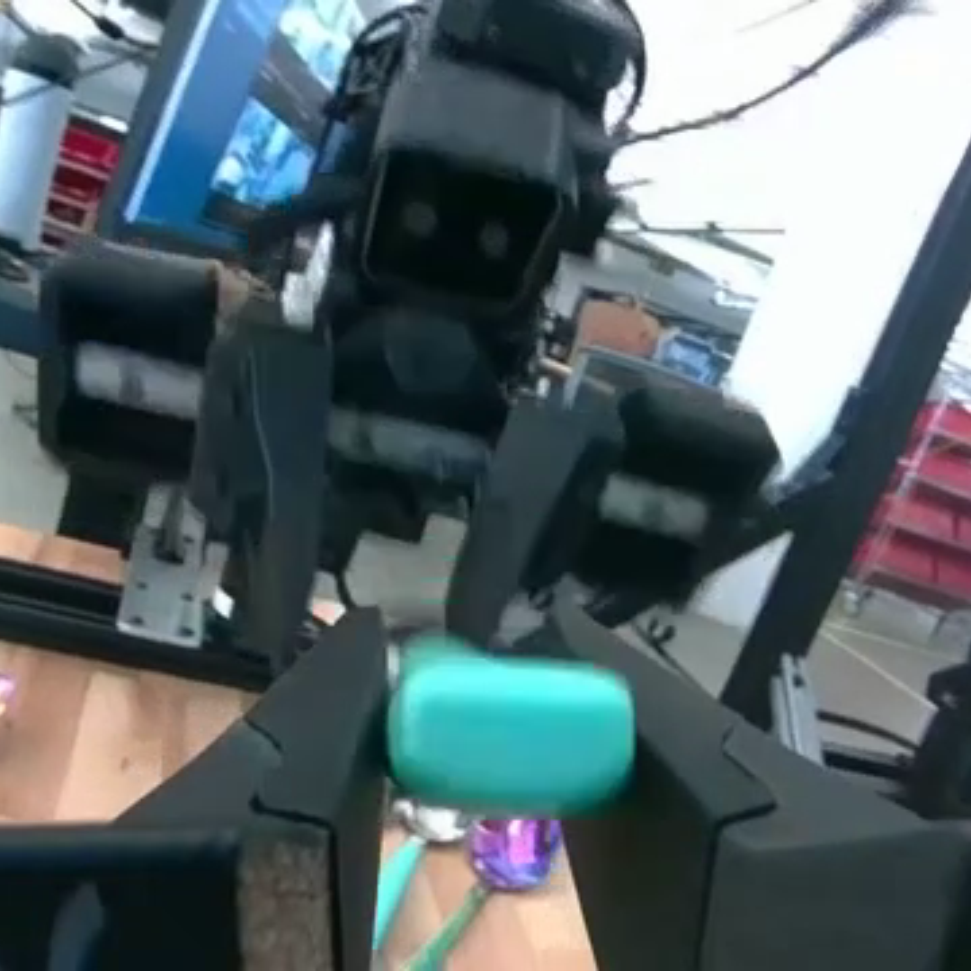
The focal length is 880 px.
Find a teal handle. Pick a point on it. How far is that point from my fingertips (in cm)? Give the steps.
Where the fingertips would meet: at (466, 646), depth ≈ 11.0 cm
Teal handle: at (511, 734), depth ≈ 7.4 cm
Forward = object depth - fingertip depth = 7.4 - 11.0 = -3.6 cm
Right of the fingertips ≈ 0.0 cm
Down from the fingertips ≈ 0.1 cm
Total distance = √(forward² + right² + down²) = √((-3.6)² + 0.0² + 0.1²) = 3.6 cm
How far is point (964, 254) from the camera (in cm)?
54.6
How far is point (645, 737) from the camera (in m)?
0.073
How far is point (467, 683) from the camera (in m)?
0.075
